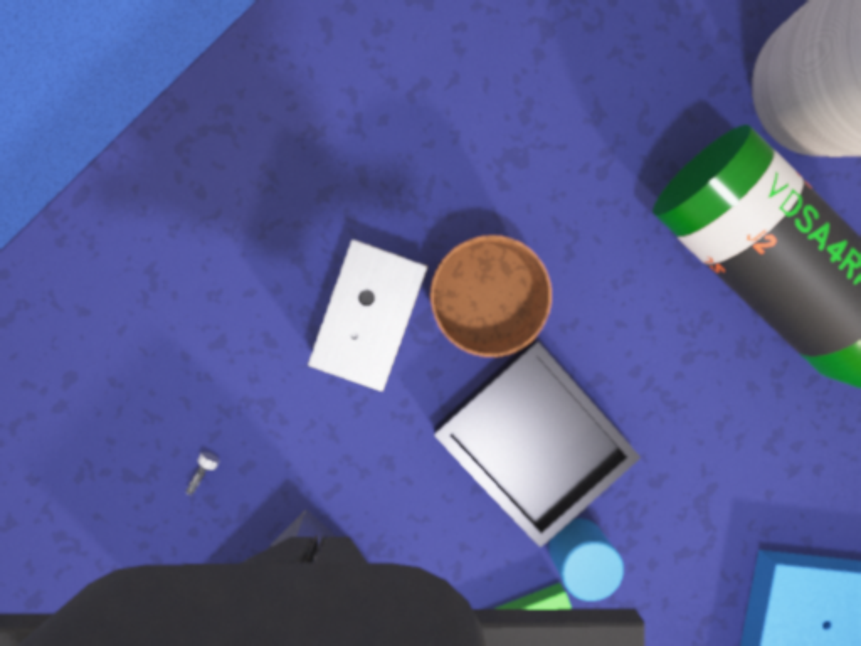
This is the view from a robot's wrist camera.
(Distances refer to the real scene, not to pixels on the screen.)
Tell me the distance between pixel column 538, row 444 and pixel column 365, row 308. 11.4 cm
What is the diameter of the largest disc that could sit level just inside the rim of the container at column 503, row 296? 5.3 cm
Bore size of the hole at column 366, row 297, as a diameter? 0.8 cm
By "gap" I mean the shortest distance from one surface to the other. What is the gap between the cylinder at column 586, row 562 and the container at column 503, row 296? 10.1 cm
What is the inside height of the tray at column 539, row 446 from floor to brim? 1.0 cm
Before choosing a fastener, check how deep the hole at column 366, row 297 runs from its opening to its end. 1.6 cm
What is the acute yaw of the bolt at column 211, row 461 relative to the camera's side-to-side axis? 58°
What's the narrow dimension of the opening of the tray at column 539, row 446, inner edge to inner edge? 5.8 cm
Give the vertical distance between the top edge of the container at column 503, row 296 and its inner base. 2.4 cm
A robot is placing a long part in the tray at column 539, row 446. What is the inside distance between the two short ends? 7.0 cm
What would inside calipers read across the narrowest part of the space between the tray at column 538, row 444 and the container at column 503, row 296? 0.8 cm
